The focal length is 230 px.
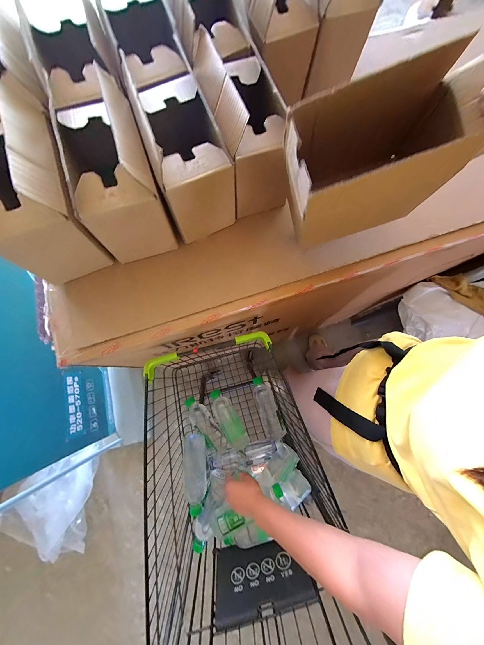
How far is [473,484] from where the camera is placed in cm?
16.4

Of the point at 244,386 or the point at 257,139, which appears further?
the point at 244,386

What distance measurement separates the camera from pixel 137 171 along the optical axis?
1.158 ft

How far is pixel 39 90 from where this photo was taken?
1.288 ft

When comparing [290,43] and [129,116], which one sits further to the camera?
[290,43]

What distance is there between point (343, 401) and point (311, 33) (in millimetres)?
748

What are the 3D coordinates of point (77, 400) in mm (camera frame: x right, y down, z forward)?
(-643, 305, 884)

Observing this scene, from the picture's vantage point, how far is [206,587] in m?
0.540

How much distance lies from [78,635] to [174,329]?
4.982 feet

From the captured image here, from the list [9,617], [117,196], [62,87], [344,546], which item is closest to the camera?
[344,546]

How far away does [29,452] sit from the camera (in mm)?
668

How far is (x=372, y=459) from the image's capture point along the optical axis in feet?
1.179

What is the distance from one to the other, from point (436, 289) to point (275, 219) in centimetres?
68.1

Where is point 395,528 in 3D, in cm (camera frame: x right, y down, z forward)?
(71.6, 96.3, 105.5)

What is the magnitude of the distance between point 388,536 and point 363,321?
3.351 ft

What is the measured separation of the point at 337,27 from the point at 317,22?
11.8 cm

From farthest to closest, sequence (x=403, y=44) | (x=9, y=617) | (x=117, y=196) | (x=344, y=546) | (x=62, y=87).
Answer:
(x=9, y=617) → (x=403, y=44) → (x=62, y=87) → (x=117, y=196) → (x=344, y=546)

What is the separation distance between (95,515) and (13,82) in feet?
4.874

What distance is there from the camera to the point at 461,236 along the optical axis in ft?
1.774

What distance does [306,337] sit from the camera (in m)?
1.236

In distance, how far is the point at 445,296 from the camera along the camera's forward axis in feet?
2.669

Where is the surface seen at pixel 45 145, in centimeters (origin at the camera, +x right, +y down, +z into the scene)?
(-33.0, -29.7, 37.9)

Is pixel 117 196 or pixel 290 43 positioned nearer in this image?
pixel 117 196
